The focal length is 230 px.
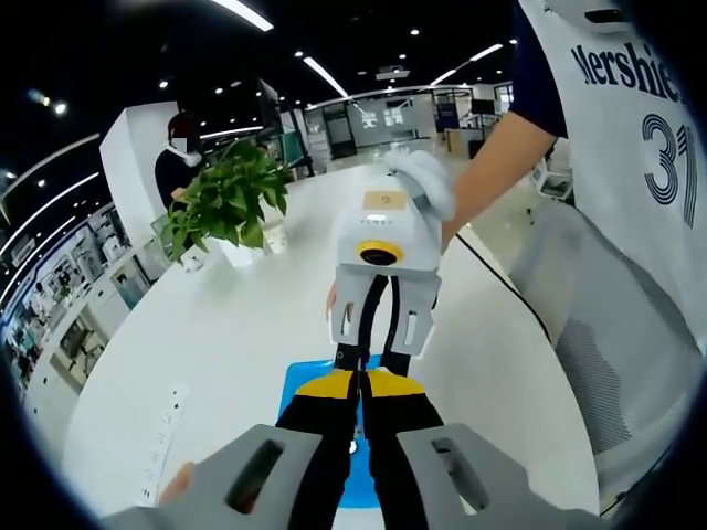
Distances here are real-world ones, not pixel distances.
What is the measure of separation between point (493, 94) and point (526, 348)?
6.553m

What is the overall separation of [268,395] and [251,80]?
182.37 inches

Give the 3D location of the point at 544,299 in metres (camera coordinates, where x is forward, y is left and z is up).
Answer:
(0.292, -0.308, -0.054)

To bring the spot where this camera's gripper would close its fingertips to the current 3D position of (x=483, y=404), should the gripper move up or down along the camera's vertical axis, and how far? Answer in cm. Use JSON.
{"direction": "down", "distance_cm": 10.2}

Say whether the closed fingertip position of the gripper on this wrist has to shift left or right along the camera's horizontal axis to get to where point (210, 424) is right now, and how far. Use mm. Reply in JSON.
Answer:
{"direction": "left", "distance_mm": 222}

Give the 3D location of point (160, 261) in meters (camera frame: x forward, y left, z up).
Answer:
(2.075, 2.372, 0.072)

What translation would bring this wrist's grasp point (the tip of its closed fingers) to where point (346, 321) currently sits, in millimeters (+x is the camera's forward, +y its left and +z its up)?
(65, 12, 15)

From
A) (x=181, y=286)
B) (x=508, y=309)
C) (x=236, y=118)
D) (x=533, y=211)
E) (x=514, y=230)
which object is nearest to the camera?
(x=508, y=309)

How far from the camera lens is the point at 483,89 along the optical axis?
13.104 feet

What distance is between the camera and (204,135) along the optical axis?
375.3cm

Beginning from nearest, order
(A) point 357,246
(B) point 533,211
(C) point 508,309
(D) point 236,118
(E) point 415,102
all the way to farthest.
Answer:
1. (A) point 357,246
2. (C) point 508,309
3. (B) point 533,211
4. (D) point 236,118
5. (E) point 415,102

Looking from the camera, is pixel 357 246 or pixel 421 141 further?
pixel 421 141

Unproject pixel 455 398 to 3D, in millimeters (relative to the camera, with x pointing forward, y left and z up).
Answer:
(228, -117, -156)

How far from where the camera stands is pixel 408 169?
0.456 ft

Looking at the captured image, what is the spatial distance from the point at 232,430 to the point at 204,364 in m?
0.161

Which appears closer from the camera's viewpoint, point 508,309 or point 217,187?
point 508,309

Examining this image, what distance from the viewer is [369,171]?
54.37 inches

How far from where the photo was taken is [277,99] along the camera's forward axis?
1.444 meters

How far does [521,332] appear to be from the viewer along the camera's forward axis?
270mm

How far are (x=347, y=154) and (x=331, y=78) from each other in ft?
6.650

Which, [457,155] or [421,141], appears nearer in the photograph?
[457,155]

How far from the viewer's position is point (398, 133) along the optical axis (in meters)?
5.164

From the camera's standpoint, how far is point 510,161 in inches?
8.13

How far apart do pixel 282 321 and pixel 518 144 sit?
0.459m

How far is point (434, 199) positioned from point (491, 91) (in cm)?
665.2

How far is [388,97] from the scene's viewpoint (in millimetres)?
4682

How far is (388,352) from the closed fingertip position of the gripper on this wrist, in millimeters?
52
